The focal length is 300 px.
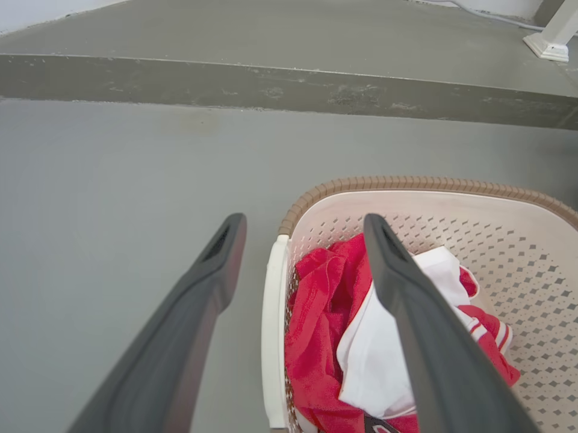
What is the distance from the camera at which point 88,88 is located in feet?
1.355

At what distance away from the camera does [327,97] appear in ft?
1.446

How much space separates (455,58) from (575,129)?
11.18 inches

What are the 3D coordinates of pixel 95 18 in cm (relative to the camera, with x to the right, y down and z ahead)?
(-29.8, -30.4, 42.5)

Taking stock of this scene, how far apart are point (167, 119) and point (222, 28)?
6.67 inches

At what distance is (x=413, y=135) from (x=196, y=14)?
40.4 centimetres

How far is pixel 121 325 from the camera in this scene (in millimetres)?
283

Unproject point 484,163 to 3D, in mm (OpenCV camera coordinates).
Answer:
(306, -84, 442)

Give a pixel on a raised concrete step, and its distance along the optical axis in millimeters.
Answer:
[271,85], 421 millimeters

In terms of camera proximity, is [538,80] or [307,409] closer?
[307,409]

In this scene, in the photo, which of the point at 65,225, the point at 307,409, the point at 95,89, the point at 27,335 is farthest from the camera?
the point at 95,89

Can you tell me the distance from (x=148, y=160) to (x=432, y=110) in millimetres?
443

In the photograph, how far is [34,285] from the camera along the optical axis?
0.293m

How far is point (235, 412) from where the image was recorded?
25.6cm

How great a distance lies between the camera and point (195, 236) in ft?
1.103

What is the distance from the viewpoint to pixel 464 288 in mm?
294

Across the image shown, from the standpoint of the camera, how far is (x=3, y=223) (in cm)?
32.2

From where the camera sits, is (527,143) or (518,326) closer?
(518,326)
